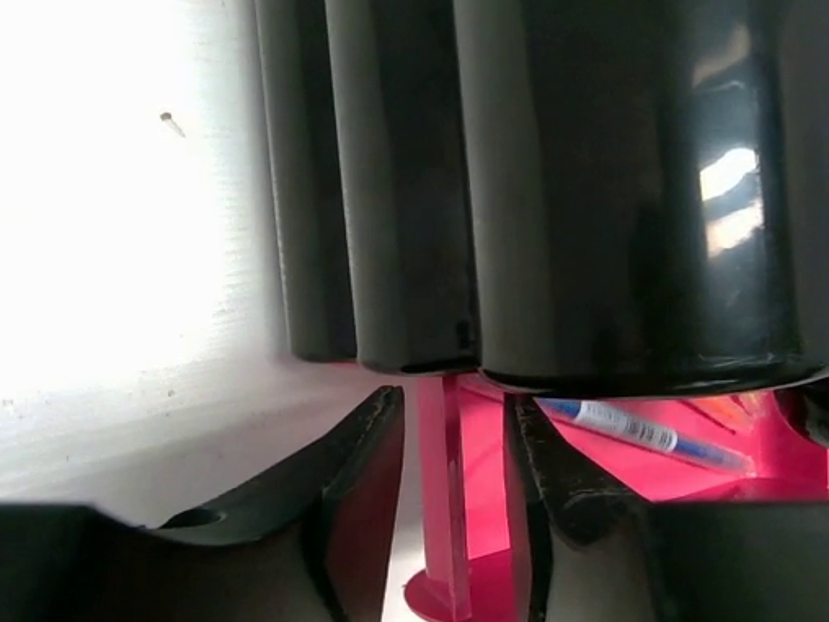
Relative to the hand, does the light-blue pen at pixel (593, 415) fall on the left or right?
The answer is right.

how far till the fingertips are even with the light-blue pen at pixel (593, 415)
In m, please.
The light-blue pen at pixel (593, 415): 0.031 m.

